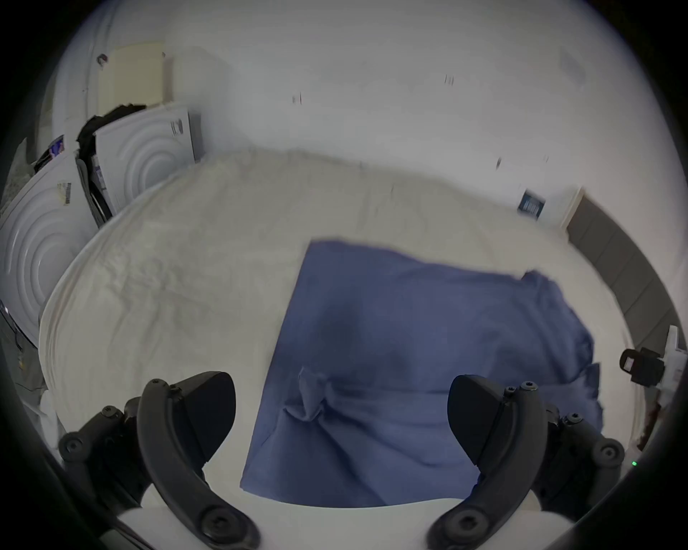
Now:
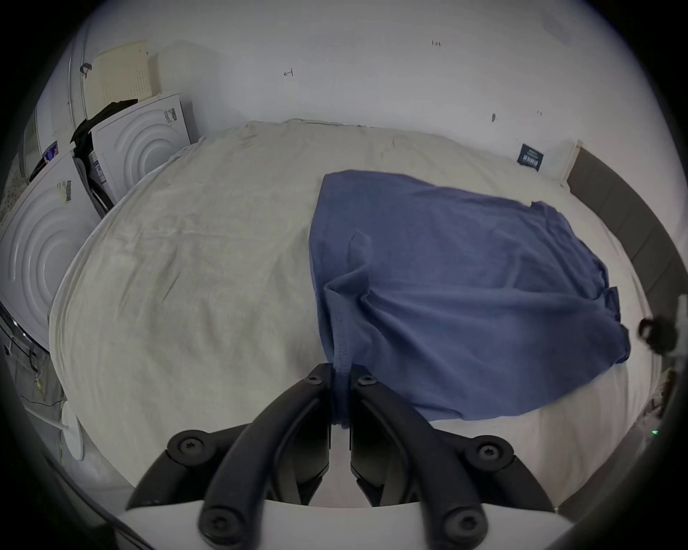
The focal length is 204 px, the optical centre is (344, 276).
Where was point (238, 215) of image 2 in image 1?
[218, 281]
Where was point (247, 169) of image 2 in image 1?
[236, 217]
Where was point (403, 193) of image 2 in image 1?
[387, 273]
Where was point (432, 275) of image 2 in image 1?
[397, 379]
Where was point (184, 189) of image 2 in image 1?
[174, 228]
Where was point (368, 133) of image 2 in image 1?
[368, 178]
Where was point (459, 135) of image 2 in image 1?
[461, 181]
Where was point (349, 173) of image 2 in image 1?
[335, 241]
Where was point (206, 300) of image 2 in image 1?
[185, 375]
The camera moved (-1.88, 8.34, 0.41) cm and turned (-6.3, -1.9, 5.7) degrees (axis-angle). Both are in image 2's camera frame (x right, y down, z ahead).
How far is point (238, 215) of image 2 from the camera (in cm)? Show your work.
Same point in image 1: (218, 281)
Lens distortion: too large to triangulate
Depth ≈ 25.9 cm
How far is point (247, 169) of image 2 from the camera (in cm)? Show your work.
Same point in image 1: (236, 217)
Lens distortion: too large to triangulate
Depth ≈ 36.0 cm
